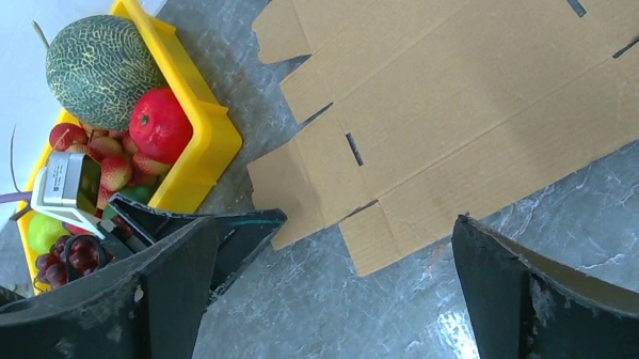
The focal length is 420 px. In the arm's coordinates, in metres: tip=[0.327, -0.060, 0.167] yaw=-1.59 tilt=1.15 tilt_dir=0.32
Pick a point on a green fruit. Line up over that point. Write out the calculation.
Green fruit: pixel (100, 63)
Where the gripper would land: (475, 230)
Offset right in the picture ≈ -0.313 m
Offset up in the picture ≈ 0.164 m
Picture right, in the arm's axes = (cos(yaw), sin(yaw)) = (cos(-1.59), sin(-1.59)) = (-0.019, -1.000)
Picture up, in the arm's axes = (-sin(yaw), cos(yaw)) = (1.000, -0.019)
Move = offset right · picture right + offset up · picture up = -0.313 · (-0.019, -1.000) + 0.164 · (1.000, -0.019) = (0.170, 0.310) m
New position = tip + move = (0.327, -0.060) + (0.170, 0.310) = (0.497, 0.250) m
Length of the move = √(0.170² + 0.310²) = 0.354 m
Lined up to begin with (within 0.02 m)? 0.354 ≥ 0.02, so no
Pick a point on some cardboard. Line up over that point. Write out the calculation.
Cardboard: pixel (484, 49)
Where the gripper would land: (475, 230)
Offset right in the picture ≈ 0.015 m
Offset up in the picture ≈ 0.120 m
Picture right, in the arm's axes = (cos(yaw), sin(yaw)) = (cos(-1.59), sin(-1.59)) = (-0.019, -1.000)
Picture up, in the arm's axes = (-sin(yaw), cos(yaw)) = (1.000, -0.019)
Move = offset right · picture right + offset up · picture up = 0.015 · (-0.019, -1.000) + 0.120 · (1.000, -0.019) = (0.120, -0.017) m
New position = tip + move = (0.327, -0.060) + (0.120, -0.017) = (0.447, -0.077) m
Length of the move = √(0.120² + (-0.017)²) = 0.121 m
Lined up to begin with (within 0.02 m)? 0.121 ≥ 0.02, so no
